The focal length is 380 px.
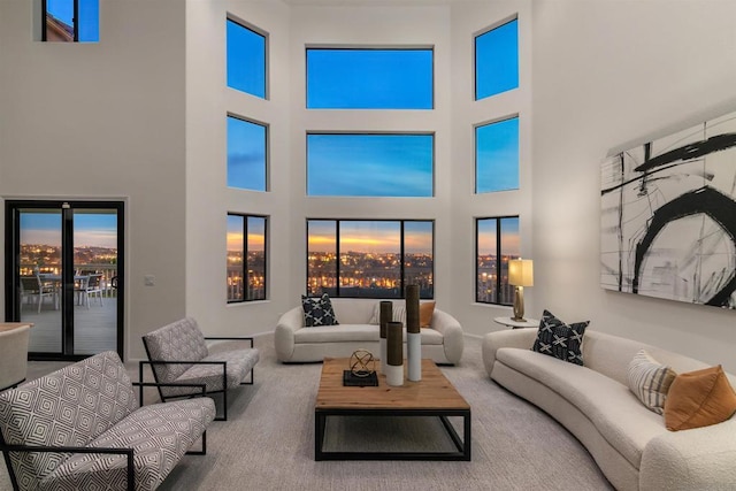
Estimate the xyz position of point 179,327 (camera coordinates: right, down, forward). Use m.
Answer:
(-1.94, 0.84, 3.91)

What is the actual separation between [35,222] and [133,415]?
4.29 metres

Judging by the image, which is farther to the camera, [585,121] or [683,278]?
[585,121]

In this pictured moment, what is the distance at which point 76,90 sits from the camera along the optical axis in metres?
5.26

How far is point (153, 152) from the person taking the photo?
5301mm

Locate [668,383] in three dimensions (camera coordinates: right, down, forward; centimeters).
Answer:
(207, 95, 260)

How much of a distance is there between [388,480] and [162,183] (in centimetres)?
476

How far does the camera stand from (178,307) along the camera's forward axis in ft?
17.5

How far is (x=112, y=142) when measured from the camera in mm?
5266

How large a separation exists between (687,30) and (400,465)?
4229mm

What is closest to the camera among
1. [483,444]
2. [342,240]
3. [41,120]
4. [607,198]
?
[483,444]

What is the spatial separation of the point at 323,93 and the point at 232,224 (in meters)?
3.09

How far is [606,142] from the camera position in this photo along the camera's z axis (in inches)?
171

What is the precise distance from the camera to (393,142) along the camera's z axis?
7.36 meters

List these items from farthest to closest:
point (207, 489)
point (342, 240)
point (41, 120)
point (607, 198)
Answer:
point (342, 240) → point (41, 120) → point (607, 198) → point (207, 489)

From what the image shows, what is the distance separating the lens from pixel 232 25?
21.4 ft

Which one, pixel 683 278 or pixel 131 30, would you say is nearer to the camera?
pixel 683 278

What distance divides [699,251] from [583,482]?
2.00m

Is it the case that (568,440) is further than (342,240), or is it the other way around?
(342,240)

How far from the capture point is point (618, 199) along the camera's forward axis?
4.05 m

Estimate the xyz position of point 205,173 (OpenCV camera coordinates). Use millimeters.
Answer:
(-2485, -1106, 5781)

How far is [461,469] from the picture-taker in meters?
2.66

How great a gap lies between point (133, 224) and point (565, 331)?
559 cm
